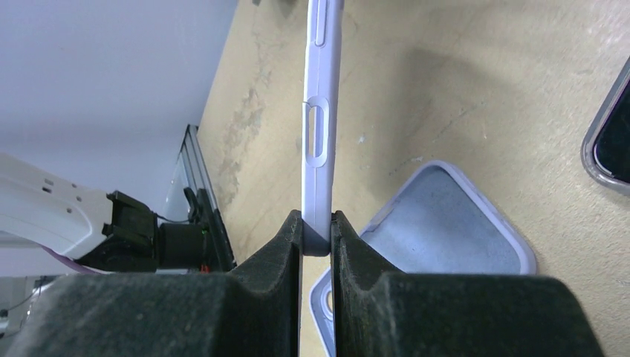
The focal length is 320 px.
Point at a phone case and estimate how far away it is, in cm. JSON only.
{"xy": [327, 117], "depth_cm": 12.2}
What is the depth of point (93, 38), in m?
0.490
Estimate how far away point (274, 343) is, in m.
0.062
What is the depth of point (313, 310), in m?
0.243
